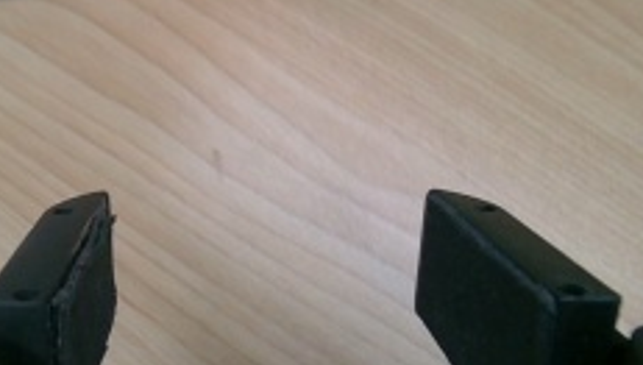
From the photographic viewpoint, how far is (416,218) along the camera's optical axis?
17.3 cm

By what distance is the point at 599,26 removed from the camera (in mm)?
211

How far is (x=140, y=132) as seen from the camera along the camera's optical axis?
17.1 centimetres

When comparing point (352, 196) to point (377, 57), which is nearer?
point (352, 196)

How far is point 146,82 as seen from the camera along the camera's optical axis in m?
0.18

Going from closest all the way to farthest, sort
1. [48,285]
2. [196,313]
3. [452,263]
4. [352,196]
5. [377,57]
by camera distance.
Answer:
[48,285] → [452,263] → [196,313] → [352,196] → [377,57]

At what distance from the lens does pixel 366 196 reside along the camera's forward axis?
0.568 ft

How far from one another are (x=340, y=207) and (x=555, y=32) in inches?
3.72

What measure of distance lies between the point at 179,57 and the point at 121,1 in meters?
0.03

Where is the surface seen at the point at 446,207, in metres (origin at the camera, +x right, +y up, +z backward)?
(0.019, -0.004, -0.100)

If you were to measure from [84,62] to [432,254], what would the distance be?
0.412ft

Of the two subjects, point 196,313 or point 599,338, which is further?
point 196,313

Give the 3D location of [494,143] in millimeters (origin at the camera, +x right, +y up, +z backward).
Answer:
(49, 11, -187)

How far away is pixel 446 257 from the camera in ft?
0.33

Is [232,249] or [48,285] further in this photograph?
[232,249]

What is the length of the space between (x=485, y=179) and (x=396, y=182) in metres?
0.03

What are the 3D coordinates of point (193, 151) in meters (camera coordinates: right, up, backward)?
(-0.037, 0.009, -0.171)

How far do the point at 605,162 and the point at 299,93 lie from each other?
90mm

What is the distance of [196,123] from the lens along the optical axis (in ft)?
0.57

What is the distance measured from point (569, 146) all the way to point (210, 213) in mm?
106

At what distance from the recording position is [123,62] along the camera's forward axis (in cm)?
18.0

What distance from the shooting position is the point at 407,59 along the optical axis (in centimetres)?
19.5

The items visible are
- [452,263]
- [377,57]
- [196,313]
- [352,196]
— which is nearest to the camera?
[452,263]
